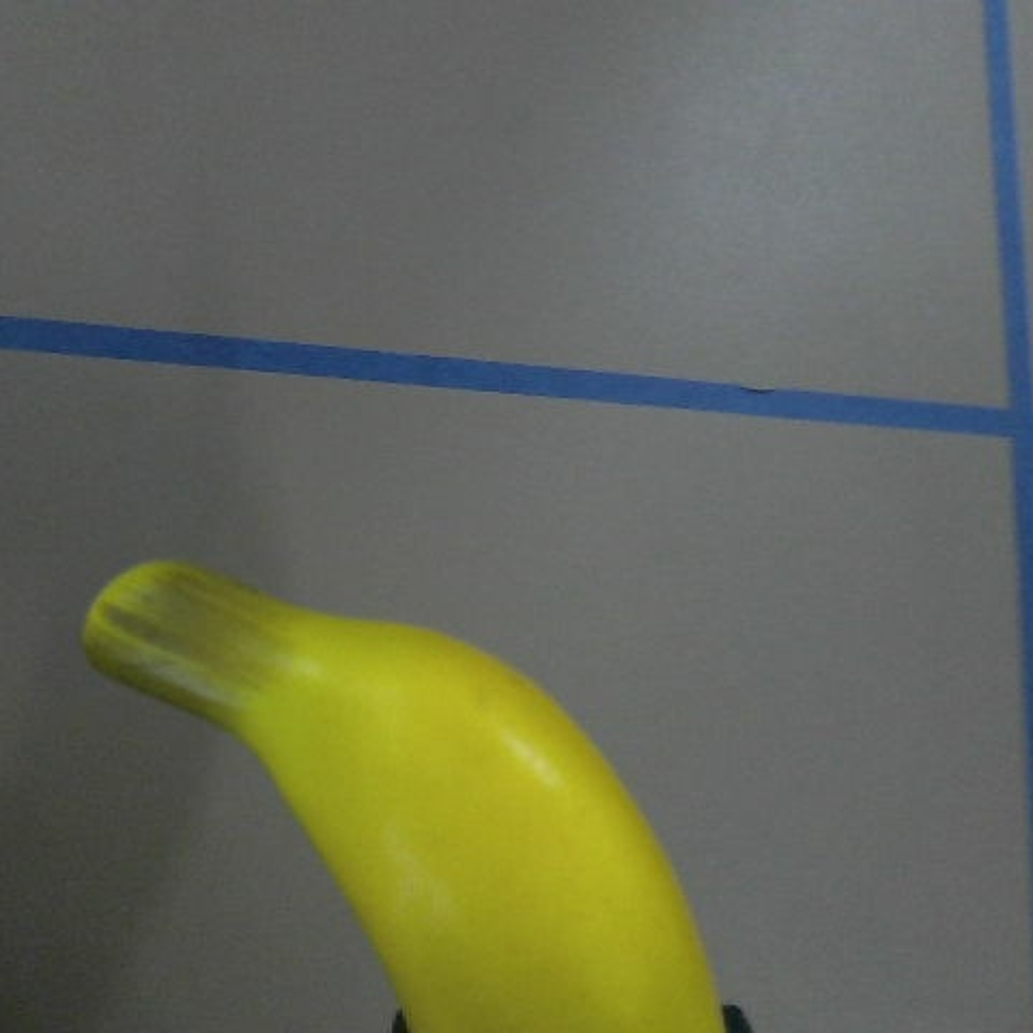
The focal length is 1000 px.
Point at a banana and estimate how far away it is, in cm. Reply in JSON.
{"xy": [496, 861], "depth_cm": 12.8}
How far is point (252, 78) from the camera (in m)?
0.319
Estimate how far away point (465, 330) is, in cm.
32.0
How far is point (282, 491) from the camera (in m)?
0.306
